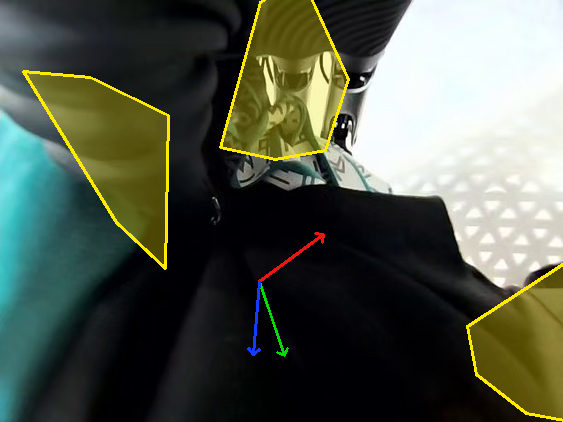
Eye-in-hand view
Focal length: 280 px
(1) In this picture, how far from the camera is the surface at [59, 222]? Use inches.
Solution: 2.7 inches
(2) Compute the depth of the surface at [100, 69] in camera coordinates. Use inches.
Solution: 1.7 inches
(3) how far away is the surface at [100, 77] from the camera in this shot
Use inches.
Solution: 1.7 inches
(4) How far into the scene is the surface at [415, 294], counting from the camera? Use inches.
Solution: 2.6 inches
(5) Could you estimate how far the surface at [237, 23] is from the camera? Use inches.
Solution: 2.6 inches
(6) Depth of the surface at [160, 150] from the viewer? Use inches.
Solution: 2.4 inches
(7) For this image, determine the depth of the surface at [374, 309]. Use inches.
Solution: 2.5 inches
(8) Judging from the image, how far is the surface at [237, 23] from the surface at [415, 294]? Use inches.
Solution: 3.0 inches
